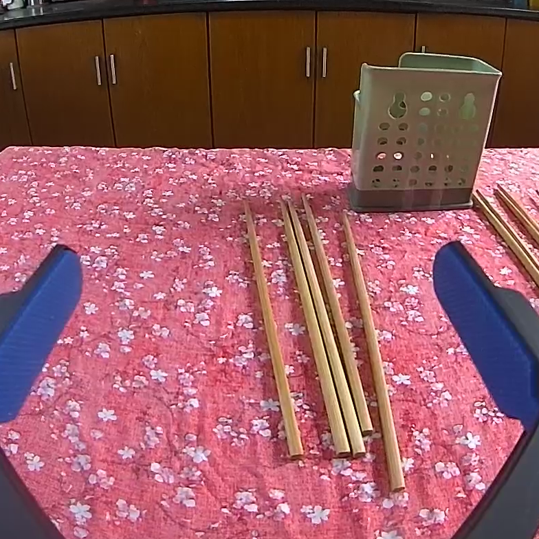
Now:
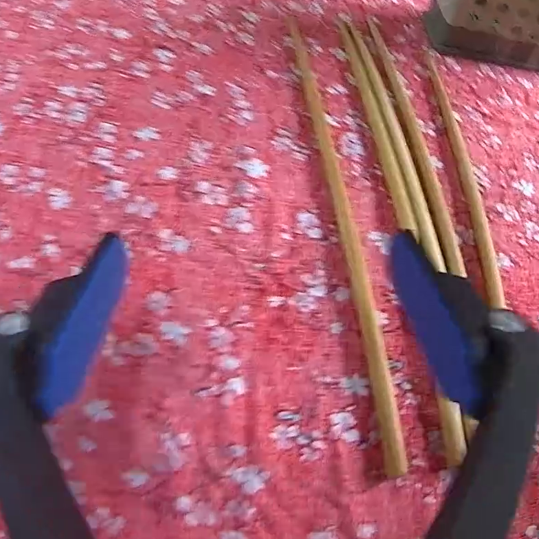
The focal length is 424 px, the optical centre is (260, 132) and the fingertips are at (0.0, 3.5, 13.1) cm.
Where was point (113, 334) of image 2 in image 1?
[120, 376]
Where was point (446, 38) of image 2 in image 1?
[359, 200]
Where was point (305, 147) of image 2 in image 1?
[247, 280]
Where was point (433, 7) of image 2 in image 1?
[352, 180]
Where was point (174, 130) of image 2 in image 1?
[163, 273]
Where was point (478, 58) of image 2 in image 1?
[388, 211]
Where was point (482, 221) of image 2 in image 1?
[368, 314]
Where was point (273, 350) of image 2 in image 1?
[218, 386]
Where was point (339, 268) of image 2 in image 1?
[263, 343]
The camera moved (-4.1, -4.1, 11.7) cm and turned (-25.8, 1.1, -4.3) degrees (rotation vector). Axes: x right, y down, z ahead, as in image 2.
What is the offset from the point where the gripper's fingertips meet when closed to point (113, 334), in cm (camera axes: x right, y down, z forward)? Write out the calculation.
Match in image 1: (120, 376)
Lens distortion: too large to triangulate
Estimated depth ≈ 13.6 cm
Right of the camera ≈ -5.4 cm
Down from the camera ≈ 7.4 cm
From the fingertips = (right, down, depth) - fingertips = (-5.4, 7.4, 13.6) - (0.0, 3.5, 13.1) = (-5.4, 3.9, 0.5) cm
Would closing now pinch that exact spot? no
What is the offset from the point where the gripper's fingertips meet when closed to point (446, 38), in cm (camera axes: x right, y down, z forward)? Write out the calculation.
Match in image 1: (359, 200)
Lens distortion: too large to triangulate
Estimated depth ≈ 27.0 cm
Right of the camera ≈ 13.0 cm
Down from the camera ≈ -6.6 cm
From the fingertips = (right, down, depth) - fingertips = (13.0, -6.6, 27.0) - (0.0, 3.5, 13.1) = (13.0, -10.1, 13.9) cm
Would closing now pinch that exact spot? no
